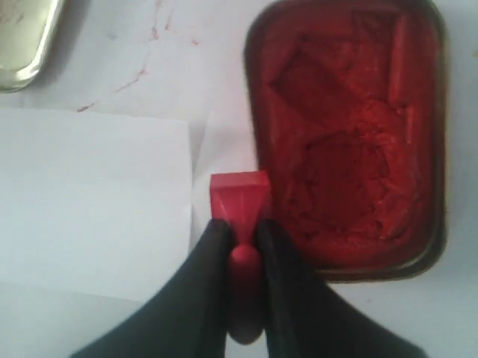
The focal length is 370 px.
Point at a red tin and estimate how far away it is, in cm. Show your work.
Location: (343, 142)
Endpoints: (255, 141), (444, 141)
Size in pixels = 444 - 255 = 189 px
True size ≈ 8.5 cm
Depth = focal length * true size / size in pixels = 370 * 8.5 / 189 = 16.6 cm
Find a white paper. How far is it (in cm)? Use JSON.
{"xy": [90, 194], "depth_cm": 20.0}
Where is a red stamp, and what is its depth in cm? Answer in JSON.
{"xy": [239, 195], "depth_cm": 11.3}
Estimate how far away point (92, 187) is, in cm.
19.9
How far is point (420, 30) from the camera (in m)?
0.156
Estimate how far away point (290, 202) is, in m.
0.179
